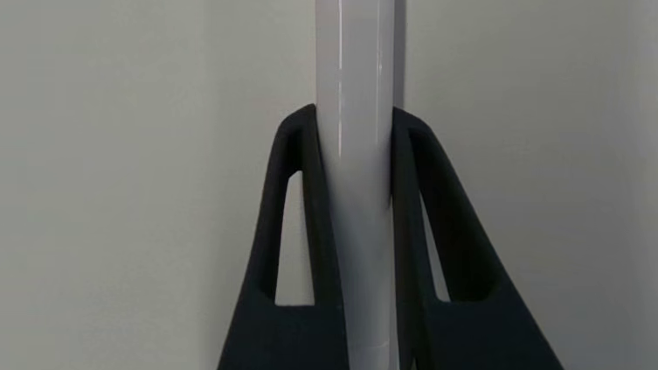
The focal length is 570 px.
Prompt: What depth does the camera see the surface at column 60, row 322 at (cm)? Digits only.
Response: 15.4

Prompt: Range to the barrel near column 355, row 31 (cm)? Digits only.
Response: 11.8

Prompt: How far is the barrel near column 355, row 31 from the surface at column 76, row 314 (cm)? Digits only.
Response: 10.6

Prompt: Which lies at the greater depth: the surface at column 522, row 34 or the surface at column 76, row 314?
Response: surface at column 76, row 314

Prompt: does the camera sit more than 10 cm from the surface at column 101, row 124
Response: Yes.

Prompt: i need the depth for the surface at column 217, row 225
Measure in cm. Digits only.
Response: 14.5

